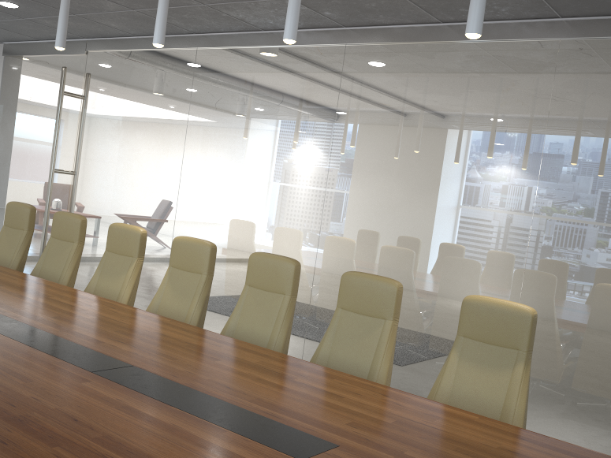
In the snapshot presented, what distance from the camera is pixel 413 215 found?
6.29 meters

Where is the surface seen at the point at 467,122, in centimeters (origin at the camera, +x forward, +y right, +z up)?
(604, 138, 91)

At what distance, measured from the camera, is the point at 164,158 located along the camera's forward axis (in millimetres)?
8135

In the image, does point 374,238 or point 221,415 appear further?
point 374,238

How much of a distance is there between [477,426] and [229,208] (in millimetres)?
4673

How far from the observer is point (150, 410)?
9.27ft

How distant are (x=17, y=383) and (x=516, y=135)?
14.3ft

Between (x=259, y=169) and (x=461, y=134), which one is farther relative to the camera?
(x=259, y=169)

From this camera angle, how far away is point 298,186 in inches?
276

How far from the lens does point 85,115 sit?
29.5ft

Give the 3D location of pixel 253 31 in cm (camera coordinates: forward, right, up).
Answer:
(738, -55, 210)

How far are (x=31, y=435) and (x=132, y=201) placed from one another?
6238 mm

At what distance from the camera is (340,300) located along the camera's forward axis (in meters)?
4.61

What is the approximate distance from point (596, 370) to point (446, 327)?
1.21m

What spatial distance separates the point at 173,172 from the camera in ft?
26.4

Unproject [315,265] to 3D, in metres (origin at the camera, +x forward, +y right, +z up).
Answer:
(6.86, 0.10, -0.35)

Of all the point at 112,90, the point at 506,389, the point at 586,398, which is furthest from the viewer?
the point at 112,90

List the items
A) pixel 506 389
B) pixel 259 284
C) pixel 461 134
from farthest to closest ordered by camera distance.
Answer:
pixel 461 134
pixel 259 284
pixel 506 389

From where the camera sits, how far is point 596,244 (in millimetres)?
5421

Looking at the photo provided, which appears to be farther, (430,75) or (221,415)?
(430,75)

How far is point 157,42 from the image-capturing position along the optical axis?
418 centimetres

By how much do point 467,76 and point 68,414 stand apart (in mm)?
4581

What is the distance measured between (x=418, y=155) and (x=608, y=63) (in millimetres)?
1666
